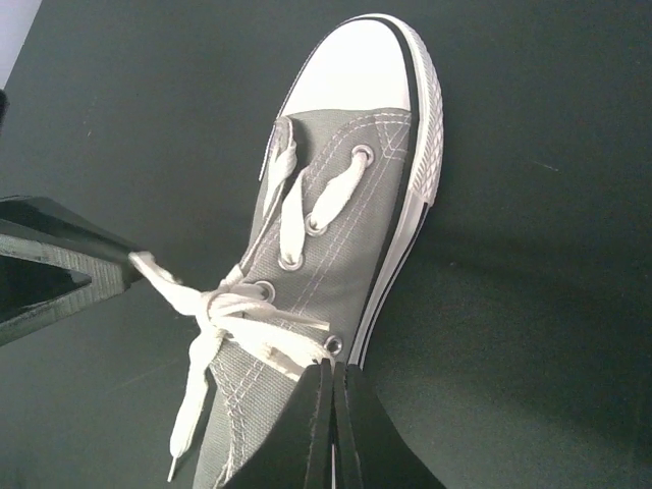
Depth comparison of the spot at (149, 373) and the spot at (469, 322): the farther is the spot at (149, 373).
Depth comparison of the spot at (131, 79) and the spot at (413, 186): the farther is the spot at (131, 79).
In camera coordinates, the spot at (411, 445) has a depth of 16.2 cm.
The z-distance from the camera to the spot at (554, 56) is 17.4 cm.
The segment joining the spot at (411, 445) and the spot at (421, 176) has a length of 11.0 cm.
